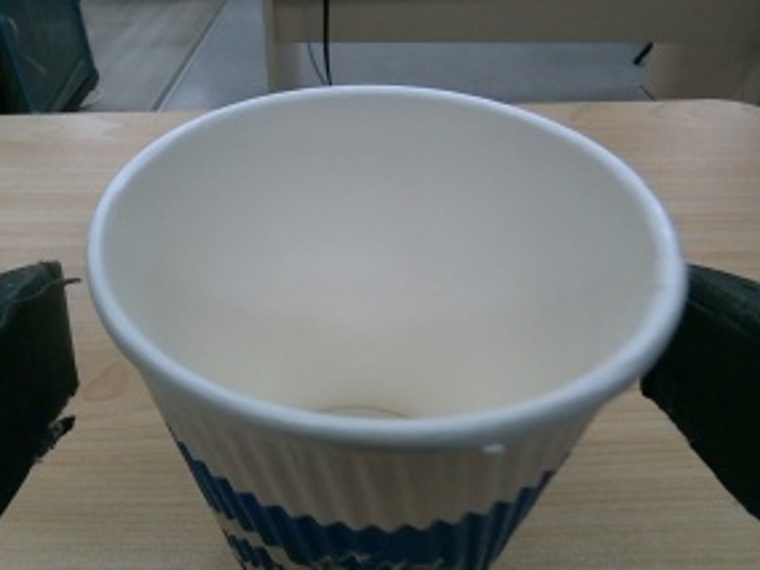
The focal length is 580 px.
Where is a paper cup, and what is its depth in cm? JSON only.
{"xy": [384, 330], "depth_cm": 13.2}
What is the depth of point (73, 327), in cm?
19.3
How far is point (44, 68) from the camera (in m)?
1.590
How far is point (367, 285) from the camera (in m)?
0.128
